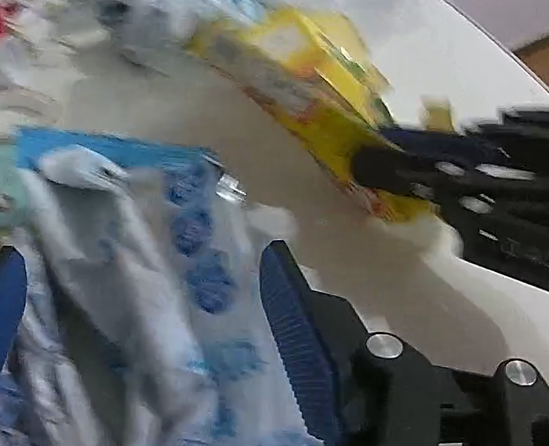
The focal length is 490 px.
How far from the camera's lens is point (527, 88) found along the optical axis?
0.391 metres

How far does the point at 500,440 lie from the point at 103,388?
14.1 centimetres

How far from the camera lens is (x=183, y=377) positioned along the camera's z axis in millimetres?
141

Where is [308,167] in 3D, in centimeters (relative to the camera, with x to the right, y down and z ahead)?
(1.9, -3.0, 26.6)

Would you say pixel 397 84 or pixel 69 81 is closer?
pixel 69 81

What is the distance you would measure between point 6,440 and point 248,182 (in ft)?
0.540

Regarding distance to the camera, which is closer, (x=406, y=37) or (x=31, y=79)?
(x=31, y=79)

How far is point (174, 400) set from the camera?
0.456 ft

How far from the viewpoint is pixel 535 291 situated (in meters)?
0.263

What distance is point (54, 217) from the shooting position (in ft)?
0.512

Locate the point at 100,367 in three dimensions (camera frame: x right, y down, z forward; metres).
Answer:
(-0.061, 0.056, 0.171)

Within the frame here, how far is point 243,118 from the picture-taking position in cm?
27.3

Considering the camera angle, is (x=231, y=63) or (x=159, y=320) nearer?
(x=159, y=320)

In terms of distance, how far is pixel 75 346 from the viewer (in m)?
0.171

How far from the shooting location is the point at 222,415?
14.1 cm

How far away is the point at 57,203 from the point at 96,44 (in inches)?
6.44

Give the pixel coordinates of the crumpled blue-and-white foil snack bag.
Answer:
(136, 332)
